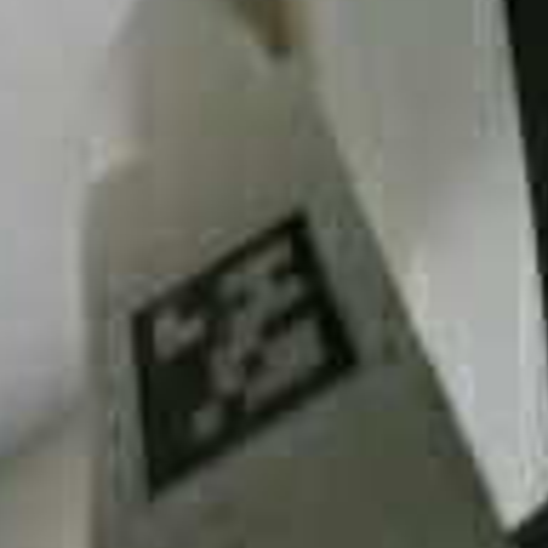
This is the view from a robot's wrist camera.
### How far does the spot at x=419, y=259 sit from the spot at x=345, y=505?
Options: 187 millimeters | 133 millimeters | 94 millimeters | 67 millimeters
67 millimeters

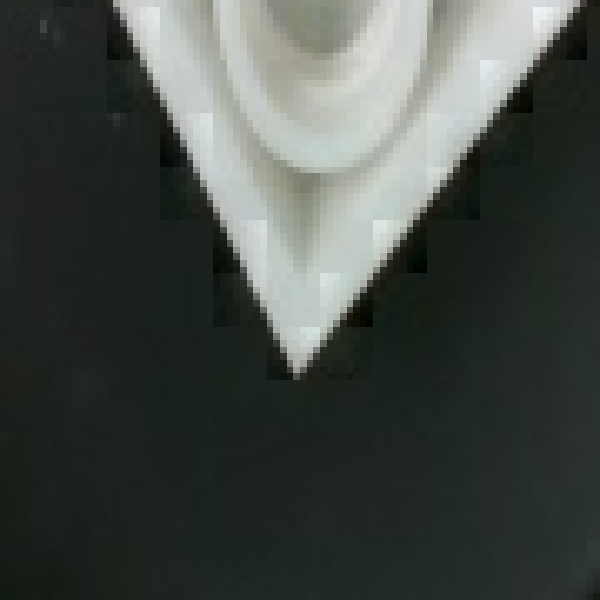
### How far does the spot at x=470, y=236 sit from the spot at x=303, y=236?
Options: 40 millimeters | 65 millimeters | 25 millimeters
40 millimeters

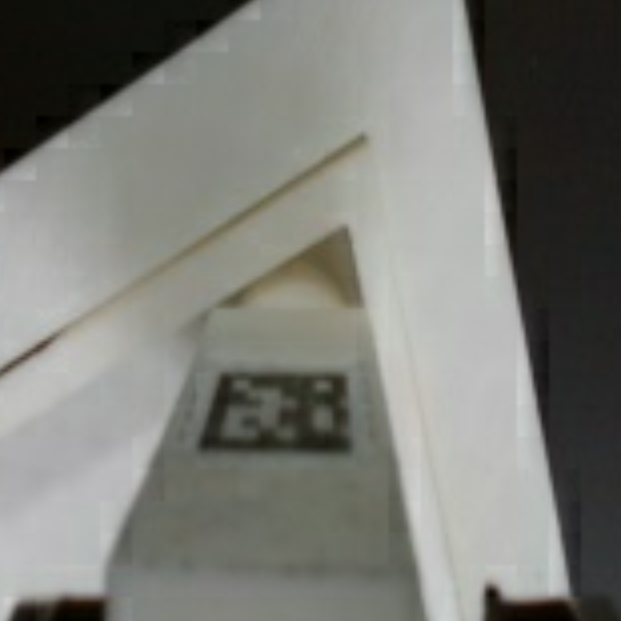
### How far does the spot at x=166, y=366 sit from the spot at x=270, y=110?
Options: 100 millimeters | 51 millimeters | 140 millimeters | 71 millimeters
51 millimeters

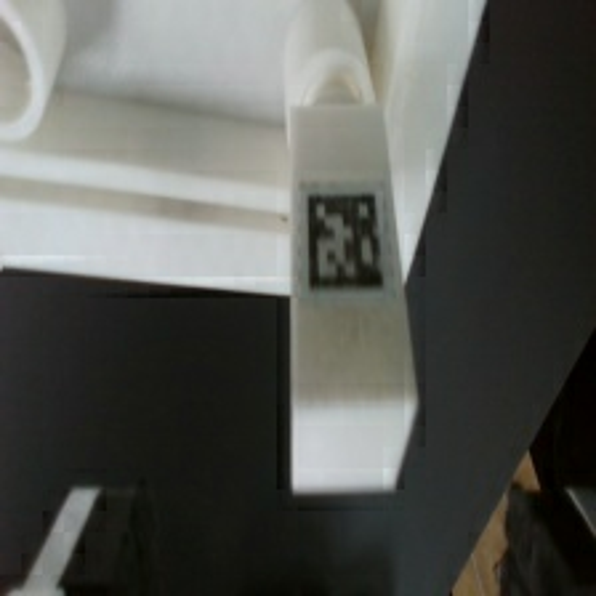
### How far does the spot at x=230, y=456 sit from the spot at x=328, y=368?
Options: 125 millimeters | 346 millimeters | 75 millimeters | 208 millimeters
208 millimeters

